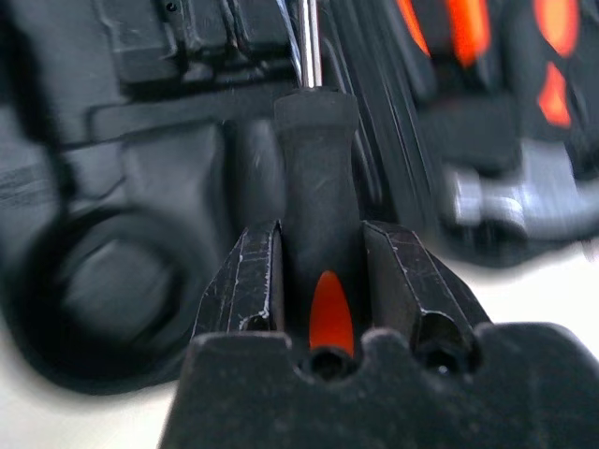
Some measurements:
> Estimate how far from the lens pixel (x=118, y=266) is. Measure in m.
0.12 m
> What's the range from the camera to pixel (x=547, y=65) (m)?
0.17 m
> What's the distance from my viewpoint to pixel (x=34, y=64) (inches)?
5 in
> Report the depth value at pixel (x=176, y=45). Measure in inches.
5 in
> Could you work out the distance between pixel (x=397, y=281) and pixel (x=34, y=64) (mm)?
140 mm
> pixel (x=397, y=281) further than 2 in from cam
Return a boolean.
true
